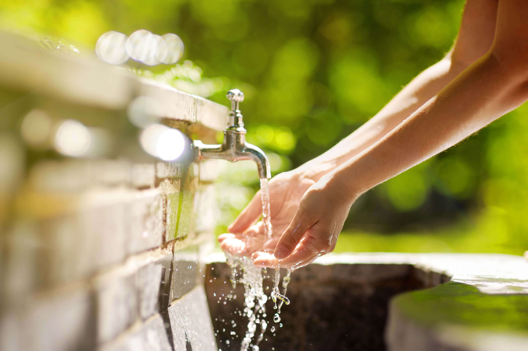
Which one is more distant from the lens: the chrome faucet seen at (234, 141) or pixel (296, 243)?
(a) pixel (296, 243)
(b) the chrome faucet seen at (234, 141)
(b)
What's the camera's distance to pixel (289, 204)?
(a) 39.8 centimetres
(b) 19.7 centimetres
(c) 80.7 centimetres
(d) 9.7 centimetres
(c)
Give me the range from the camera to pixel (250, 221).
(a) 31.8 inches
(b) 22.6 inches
(a)
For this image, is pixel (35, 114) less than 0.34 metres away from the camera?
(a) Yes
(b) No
(b)
